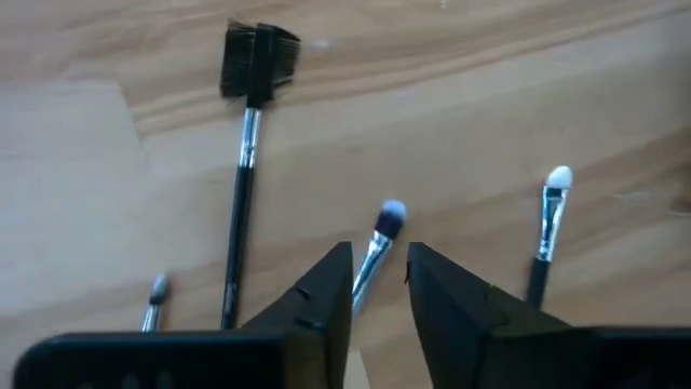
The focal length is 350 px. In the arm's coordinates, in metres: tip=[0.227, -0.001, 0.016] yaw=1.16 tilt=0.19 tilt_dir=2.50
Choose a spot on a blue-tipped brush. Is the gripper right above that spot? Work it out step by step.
Blue-tipped brush: at (380, 233)
Where the gripper would land: (375, 228)
Gap right in the image ≈ 0.002 m
Gap up in the image ≈ -0.002 m
Image right, in the arm's axes = (cos(yaw), sin(yaw)) = (cos(1.16), sin(1.16)) = (0.399, 0.917)
Image up, in the arm's axes = (-sin(yaw), cos(yaw)) = (-0.917, 0.399)
Move = gap right · image right + gap up · image up = 0.002 · (0.399, 0.917) + (-0.002) · (-0.917, 0.399) = (0.003, 0.001) m
New position = tip + move = (0.227, -0.001) + (0.003, 0.001) = (0.230, 0.000) m
Length of the move = √(0.003² + 0.001²) = 0.003 m
Lined up (within 0.02 m)? 0.003 < 0.02, so yes
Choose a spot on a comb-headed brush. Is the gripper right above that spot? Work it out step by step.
Comb-headed brush: at (247, 119)
Where the gripper would land: (375, 228)
Gap right in the image ≈ -0.048 m
Gap up in the image ≈ 0.041 m
Image right, in the arm's axes = (cos(yaw), sin(yaw)) = (cos(1.16), sin(1.16)) = (0.399, 0.917)
Image up, in the arm's axes = (-sin(yaw), cos(yaw)) = (-0.917, 0.399)
Move = gap right · image right + gap up · image up = -0.048 · (0.399, 0.917) + 0.041 · (-0.917, 0.399) = (-0.057, -0.028) m
New position = tip + move = (0.227, -0.001) + (-0.057, -0.028) = (0.170, -0.029) m
Length of the move = √((-0.057)² + (-0.028)²) = 0.064 m
Lined up (within 0.02 m)? 0.064 ≥ 0.02, so no
